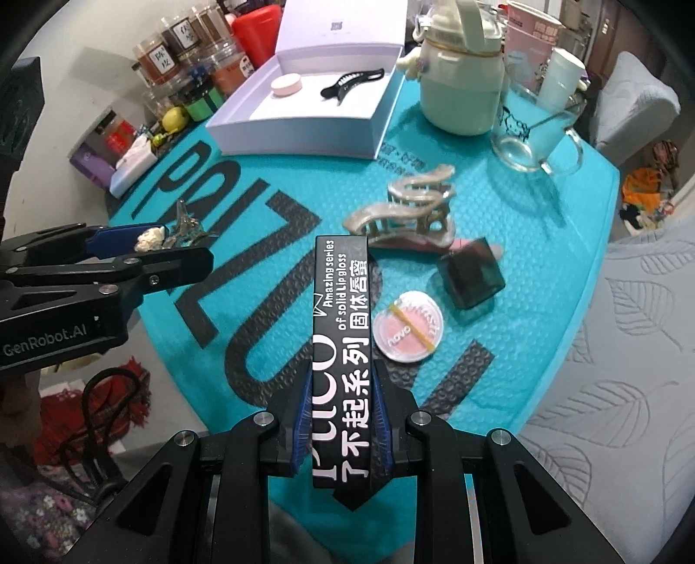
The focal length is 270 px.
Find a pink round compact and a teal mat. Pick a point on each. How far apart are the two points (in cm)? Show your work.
Pink round compact: pixel (408, 332), depth ≈ 19.9 cm
Teal mat: pixel (521, 347), depth ≈ 18.6 cm
Offset in the image plane ≈ 10.2 cm
Depth offset = 19.9 - 18.6 = 1.3 cm
Distance = √(offset in the image plane² + depth offset²) = √(10.2² + 1.3²) = 10.3 cm
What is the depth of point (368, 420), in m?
0.101
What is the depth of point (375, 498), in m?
0.166
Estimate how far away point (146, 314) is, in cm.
26.0
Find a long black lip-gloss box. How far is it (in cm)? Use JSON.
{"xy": [342, 321], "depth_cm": 11.5}
